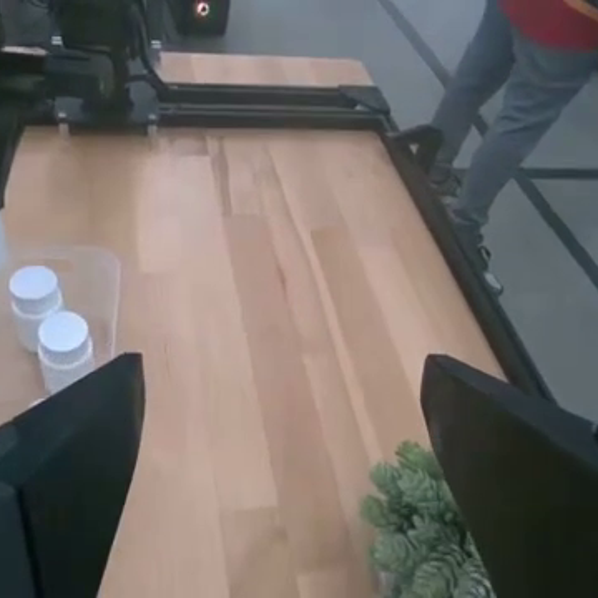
Operator: Where, left or right, would the plant located at <424, 553> be in a left-right mirrored copy of the picture? Return JSON.
Robot: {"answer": "left"}
Operator: Suppose the bottle located at <37, 301> got nudged directly toward the plant located at <424, 553>. Would it move to the right or left in the image? Return JSON.
Robot: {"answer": "right"}
Operator: If the picture were mirrored top-to-bottom, would the bottle located at <37, 301> then sit nearer the bottom edge than the plant located at <424, 553>? Return JSON.
Robot: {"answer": "yes"}
Operator: Would pushing the bottle located at <37, 301> toward the gripper mean moving it rightward in the camera's view? Return JSON.
Robot: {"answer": "yes"}
Operator: Scrolling through this picture from its upper end, which of the bottle located at <37, 301> or the plant located at <424, 553> do you come across first? Return JSON.
Robot: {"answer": "the bottle"}
